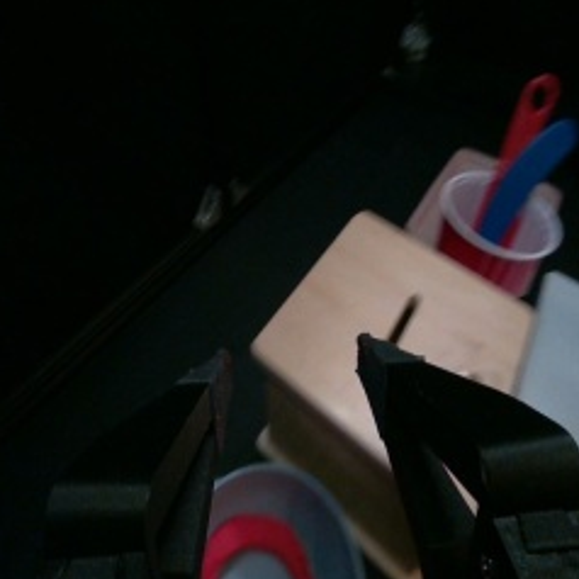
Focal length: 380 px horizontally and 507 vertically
<question>Compute the depth of the spot at pixel (400, 383) in camera coordinates.</question>
<answer>Roughly 10.9 cm.</answer>
<question>Compute the depth of the spot at pixel (173, 397) in camera coordinates.</question>
<answer>Roughly 10.4 cm.</answer>
<question>Compute the depth of the spot at pixel (446, 482) in camera coordinates.</question>
<answer>Roughly 11.0 cm.</answer>
<question>Compute the depth of the spot at pixel (419, 446) in camera coordinates.</question>
<answer>Roughly 11.5 cm.</answer>
<question>Compute the depth of the spot at pixel (478, 538) in camera coordinates.</question>
<answer>Roughly 7.7 cm.</answer>
